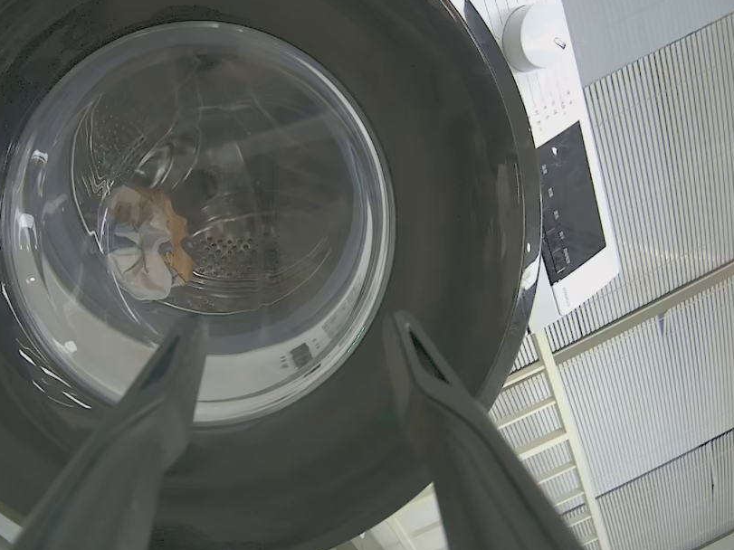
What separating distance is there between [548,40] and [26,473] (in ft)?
1.68

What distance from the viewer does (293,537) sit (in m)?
0.29

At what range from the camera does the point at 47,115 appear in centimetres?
31.6

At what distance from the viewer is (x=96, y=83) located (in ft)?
1.07

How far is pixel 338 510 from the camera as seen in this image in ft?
0.97

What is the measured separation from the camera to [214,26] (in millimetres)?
320

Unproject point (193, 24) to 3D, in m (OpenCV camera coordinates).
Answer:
(-0.135, -0.196, 0.318)

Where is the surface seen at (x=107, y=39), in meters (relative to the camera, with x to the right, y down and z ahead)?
(-0.202, -0.184, 0.306)

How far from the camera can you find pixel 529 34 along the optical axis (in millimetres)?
360

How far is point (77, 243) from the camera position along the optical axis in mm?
385

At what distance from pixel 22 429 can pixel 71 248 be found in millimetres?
167

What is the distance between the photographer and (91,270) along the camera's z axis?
0.39 m

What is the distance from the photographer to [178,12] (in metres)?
0.31

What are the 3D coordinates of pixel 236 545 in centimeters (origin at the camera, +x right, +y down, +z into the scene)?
(-8.5, 17.5, 28.4)
